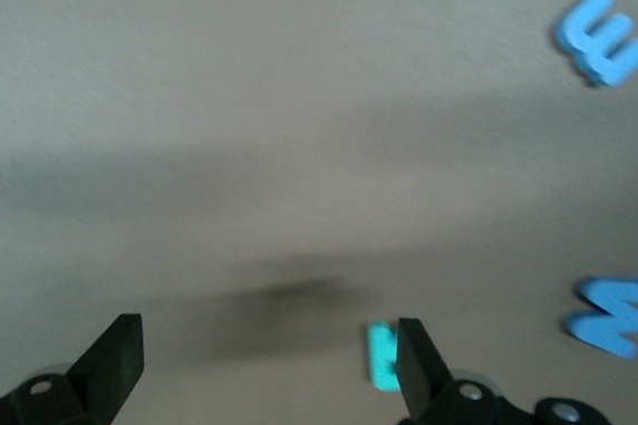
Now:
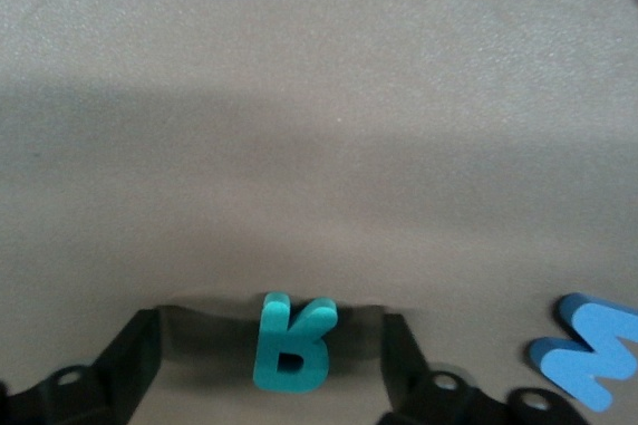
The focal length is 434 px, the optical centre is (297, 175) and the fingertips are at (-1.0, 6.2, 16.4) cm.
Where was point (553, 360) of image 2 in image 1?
[583, 327]
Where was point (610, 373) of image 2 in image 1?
[629, 329]
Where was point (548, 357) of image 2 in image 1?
[578, 325]
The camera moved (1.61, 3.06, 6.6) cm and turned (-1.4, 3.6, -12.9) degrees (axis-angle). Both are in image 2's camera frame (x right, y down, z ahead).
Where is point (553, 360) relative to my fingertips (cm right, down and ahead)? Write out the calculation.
Match in image 1: (583, 327)
Lens distortion: small
With the camera's turn undone = (583, 327) rotated by (1.4, -3.6, 12.9) degrees = (506, 364)
Disparity in x = 506 - 553 = -47 px
Pixels from centre = 506 - 297 = 209 px
Depth = (focal length * move right - pixels from centre * move ahead) / disparity = (434 * 1.61 - 209 * 6.6) / (-47) = (698.74 - 1379.4) / (-47) = -680.66 / (-47) = 14.5 cm
Right of the camera: about 8.7 cm
Down from the camera: about 6.3 cm
Offset = (right, down, depth) - fingertips = (8.7, 6.3, 14.5) - (-1.0, 6.2, 16.4) = (9.7, 0.1, -1.9) cm
Would the fingertips close on that exact spot? no
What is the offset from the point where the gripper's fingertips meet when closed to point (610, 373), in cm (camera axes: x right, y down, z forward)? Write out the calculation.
Match in image 1: (629, 329)
Lens distortion: small
With the camera's turn undone = (629, 329) rotated by (1.4, -3.6, 12.9) degrees = (546, 375)
Disparity in x = 546 - 610 = -64 px
Pixels from centre = 546 - 297 = 249 px
Depth = (focal length * move right - pixels from centre * move ahead) / disparity = (434 * 1.61 - 249 * 6.6) / (-64) = (698.74 - 1643.4) / (-64) = -944.66 / (-64) = 14.8 cm
Right of the camera = (x - centre x) * depth / focal length = (610 - 297) * 14.8 / 434 = 10.7 cm
Down from the camera = (y - centre y) * depth / focal length = (373 - 175) * 14.8 / 434 = 6.8 cm
Offset = (right, down, depth) - fingertips = (10.7, 6.8, 14.8) - (-1.0, 6.2, 16.4) = (11.7, 0.6, -1.6) cm
Would the fingertips close on that exact spot? no
